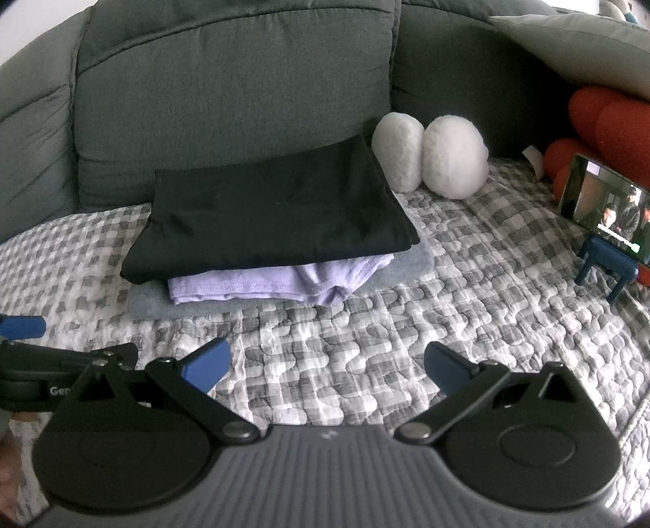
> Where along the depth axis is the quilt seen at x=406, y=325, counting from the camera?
Its depth is about 24 cm.
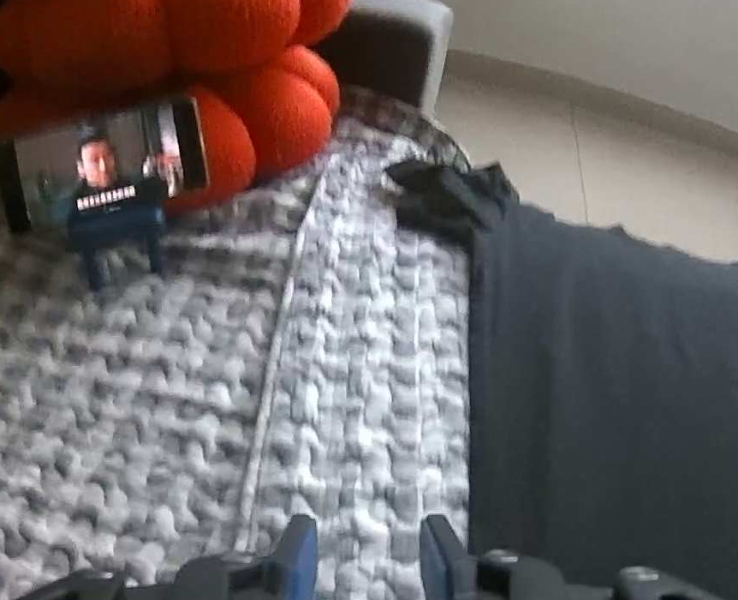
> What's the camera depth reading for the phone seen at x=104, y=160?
Maybe 46 cm.
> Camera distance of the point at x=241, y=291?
49 cm, roughly.
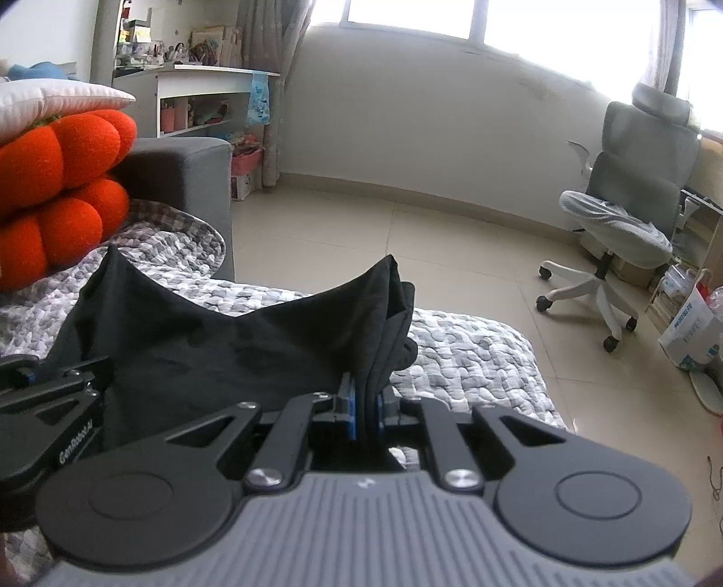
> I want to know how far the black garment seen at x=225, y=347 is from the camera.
Approximately 19 cm.
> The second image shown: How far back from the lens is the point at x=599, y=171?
The point at x=599, y=171 sits about 174 cm away.
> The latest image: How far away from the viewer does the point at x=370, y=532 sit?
4 cm or so.
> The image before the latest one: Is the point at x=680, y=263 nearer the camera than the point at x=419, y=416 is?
No.
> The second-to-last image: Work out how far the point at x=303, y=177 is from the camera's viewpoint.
Approximately 62 cm.
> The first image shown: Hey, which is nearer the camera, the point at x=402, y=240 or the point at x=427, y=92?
The nearer one is the point at x=402, y=240.
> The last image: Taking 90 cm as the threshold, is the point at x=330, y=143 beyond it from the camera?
Yes.
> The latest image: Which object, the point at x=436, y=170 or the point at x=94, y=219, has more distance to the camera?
The point at x=436, y=170 is the farther one.
